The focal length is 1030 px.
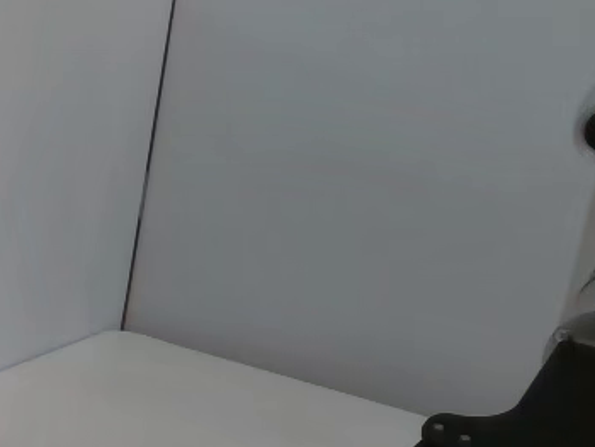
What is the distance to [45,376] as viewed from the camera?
0.80m

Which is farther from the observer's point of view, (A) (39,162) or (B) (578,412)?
(A) (39,162)

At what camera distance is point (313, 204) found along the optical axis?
921 mm

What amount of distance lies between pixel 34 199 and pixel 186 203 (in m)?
0.20

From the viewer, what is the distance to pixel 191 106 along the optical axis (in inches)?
37.25

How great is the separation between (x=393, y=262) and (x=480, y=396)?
0.14 metres

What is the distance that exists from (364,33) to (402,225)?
6.58 inches

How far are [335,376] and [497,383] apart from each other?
14.2cm

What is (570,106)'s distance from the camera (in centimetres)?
86.2

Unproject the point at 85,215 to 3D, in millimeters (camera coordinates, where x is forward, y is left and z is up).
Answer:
(864, 177, 7)

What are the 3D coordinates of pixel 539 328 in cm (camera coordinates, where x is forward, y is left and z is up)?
(88.9, -20.7, -9.0)

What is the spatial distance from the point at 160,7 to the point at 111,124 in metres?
0.12

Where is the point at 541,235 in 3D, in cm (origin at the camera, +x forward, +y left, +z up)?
(88.0, -20.5, -1.0)

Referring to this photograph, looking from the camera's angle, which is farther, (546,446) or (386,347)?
(386,347)

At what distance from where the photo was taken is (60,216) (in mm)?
822

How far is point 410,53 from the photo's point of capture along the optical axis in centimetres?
88.8

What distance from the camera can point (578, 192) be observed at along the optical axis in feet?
2.86

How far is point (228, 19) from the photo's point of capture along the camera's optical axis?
931 mm

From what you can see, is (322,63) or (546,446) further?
(322,63)

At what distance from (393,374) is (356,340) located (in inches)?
1.76

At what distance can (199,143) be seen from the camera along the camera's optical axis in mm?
947
